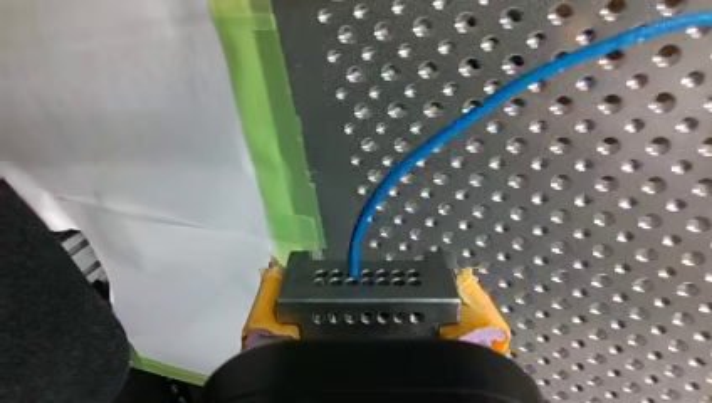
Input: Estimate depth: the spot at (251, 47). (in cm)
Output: Approx. 28.2 cm.
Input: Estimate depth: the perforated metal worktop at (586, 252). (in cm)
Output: Approx. 26.8 cm.
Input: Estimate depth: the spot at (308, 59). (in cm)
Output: Approx. 27.2 cm.
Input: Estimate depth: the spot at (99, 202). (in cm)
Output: Approx. 46.2 cm.
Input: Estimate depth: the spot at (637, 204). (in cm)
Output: Approx. 24.3 cm.
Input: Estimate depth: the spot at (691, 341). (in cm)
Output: Approx. 27.3 cm.
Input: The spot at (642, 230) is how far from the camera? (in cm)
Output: Approx. 24.9 cm.
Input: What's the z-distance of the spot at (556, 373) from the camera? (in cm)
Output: Approx. 32.7 cm.
